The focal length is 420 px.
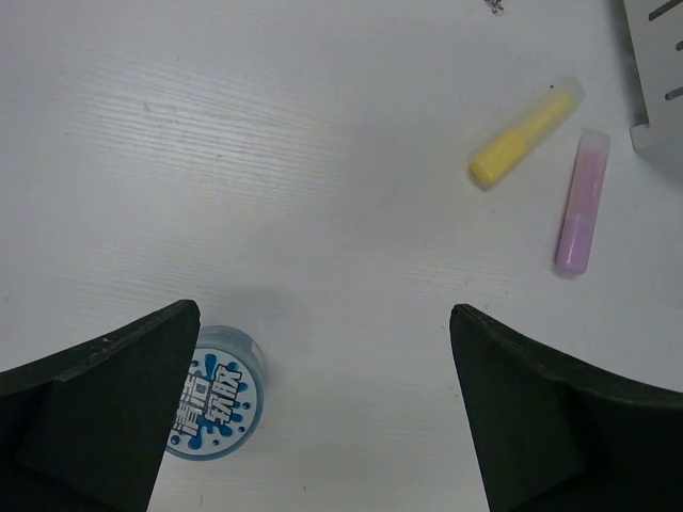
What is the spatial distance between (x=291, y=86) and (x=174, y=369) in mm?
237

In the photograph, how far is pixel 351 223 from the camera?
0.308 meters

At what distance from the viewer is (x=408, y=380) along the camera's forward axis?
0.314 meters

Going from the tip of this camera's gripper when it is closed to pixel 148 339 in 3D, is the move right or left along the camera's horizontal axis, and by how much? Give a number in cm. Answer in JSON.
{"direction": "left", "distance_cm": 4.5}

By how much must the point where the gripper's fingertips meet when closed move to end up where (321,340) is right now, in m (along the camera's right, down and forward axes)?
(-0.006, 0.040, 0.154)

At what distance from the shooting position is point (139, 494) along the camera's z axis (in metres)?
0.107

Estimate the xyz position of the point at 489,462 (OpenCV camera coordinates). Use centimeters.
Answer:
(4.1, 5.4, 11.1)

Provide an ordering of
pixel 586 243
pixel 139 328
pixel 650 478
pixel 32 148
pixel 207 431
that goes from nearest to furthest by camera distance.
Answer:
pixel 650 478 < pixel 139 328 < pixel 207 431 < pixel 32 148 < pixel 586 243

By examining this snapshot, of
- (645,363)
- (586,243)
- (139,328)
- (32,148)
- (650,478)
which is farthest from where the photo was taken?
(645,363)

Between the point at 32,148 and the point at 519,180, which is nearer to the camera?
the point at 32,148

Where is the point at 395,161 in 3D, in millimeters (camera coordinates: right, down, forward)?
(44, -76, 315)

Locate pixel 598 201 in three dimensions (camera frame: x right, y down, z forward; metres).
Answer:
(0.209, -0.049, 0.331)

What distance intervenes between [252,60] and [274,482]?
30.3 centimetres

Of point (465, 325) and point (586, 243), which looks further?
point (586, 243)

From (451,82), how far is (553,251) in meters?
0.157

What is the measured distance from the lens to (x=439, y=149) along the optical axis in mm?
321

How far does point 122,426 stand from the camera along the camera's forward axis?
0.099 meters

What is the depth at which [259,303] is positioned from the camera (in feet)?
0.971

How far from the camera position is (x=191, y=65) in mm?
291

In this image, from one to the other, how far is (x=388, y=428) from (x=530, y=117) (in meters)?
0.263

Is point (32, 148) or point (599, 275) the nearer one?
point (32, 148)

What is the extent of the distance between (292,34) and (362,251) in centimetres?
16.7

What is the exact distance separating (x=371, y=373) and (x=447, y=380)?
0.060 metres

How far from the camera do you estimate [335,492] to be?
303 millimetres

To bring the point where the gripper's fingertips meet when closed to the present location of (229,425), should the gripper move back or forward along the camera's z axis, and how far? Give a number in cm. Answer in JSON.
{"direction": "forward", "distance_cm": 7.5}

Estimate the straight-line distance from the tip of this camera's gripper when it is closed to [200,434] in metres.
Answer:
0.125

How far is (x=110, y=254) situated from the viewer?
0.280 m
